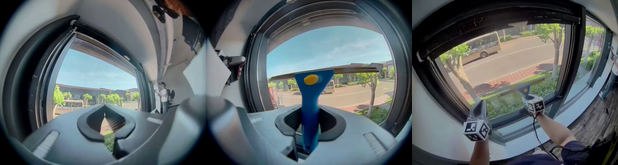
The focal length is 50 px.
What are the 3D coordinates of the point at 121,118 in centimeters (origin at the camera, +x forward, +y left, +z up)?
(6.0, -2.7, -5.4)

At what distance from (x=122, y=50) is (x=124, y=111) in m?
0.33

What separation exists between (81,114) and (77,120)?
1.2 cm

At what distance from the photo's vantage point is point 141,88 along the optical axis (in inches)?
19.28

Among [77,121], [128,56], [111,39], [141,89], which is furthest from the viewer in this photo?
[141,89]

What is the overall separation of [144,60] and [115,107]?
2.429 feet

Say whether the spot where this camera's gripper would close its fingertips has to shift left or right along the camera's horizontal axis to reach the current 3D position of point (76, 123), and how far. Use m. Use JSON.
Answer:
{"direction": "left", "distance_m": 0.039}

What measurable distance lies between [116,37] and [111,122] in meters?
0.48

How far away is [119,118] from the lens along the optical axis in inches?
2.52

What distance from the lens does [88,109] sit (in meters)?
0.08

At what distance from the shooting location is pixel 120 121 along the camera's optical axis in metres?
0.06

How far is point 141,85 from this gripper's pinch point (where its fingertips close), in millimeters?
599

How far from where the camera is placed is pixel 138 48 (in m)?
0.36

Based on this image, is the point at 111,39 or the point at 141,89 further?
the point at 141,89

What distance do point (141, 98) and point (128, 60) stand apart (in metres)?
0.47

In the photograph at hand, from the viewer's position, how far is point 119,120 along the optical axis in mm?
64

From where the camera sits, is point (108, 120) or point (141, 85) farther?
point (141, 85)

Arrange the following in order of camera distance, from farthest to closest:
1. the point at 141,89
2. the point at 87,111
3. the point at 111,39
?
the point at 141,89 → the point at 111,39 → the point at 87,111

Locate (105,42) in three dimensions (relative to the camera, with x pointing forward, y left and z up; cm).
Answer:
(20.2, -0.9, 19.3)

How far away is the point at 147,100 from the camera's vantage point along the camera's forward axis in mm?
416

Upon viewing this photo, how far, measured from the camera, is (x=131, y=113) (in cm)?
6.1

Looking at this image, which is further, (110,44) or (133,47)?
(133,47)

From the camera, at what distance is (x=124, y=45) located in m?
0.35

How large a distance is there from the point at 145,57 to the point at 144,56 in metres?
0.02

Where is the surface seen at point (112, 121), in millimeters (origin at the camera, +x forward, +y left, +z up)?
(79, -18, -78)

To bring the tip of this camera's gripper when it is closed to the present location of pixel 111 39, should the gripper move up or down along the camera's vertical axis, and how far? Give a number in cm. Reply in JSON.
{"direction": "up", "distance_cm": 27.6}

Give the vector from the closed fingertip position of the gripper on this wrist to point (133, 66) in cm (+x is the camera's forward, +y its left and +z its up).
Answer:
(28.7, -27.7, 19.3)
